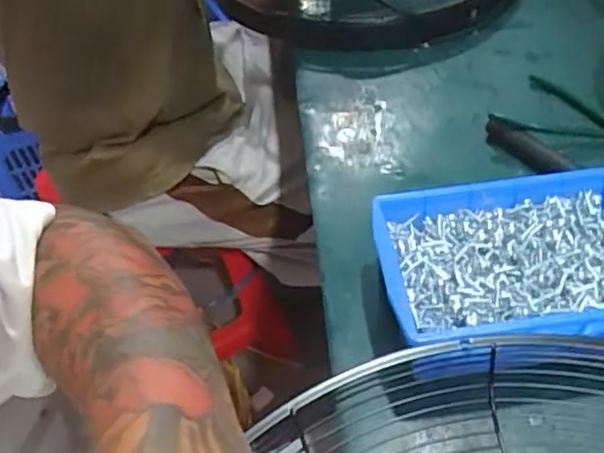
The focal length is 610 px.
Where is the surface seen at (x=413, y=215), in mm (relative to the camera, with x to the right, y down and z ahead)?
(86, -9, 471)

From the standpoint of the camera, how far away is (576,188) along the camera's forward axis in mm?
469

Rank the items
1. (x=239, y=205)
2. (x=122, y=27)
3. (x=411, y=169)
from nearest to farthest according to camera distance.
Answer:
(x=411, y=169)
(x=122, y=27)
(x=239, y=205)

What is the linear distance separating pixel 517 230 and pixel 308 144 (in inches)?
9.61

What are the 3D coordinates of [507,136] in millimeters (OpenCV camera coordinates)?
(193, -84, 568)

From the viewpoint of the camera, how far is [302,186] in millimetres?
811

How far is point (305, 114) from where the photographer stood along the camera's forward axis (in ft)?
2.161

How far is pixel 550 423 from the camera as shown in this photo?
398 mm

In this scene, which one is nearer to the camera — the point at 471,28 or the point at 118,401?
the point at 118,401

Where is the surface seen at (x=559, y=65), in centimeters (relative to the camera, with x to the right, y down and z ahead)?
(28.5, -17.9, 67.0)

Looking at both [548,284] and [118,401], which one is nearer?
[118,401]

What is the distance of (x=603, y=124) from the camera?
22.72 inches

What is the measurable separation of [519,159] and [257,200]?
38.1 centimetres

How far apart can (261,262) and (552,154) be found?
1.790ft

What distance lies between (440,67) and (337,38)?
0.136 m

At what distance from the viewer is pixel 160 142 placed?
0.866m

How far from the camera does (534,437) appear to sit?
393 mm

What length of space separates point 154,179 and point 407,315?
0.499m

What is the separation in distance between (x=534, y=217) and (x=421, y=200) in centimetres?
8.6

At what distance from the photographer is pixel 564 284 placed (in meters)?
0.434

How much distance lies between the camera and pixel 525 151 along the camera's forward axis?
57.0cm

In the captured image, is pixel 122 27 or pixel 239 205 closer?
pixel 122 27

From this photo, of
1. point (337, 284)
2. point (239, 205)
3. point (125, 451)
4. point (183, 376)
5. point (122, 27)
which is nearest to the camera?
point (125, 451)
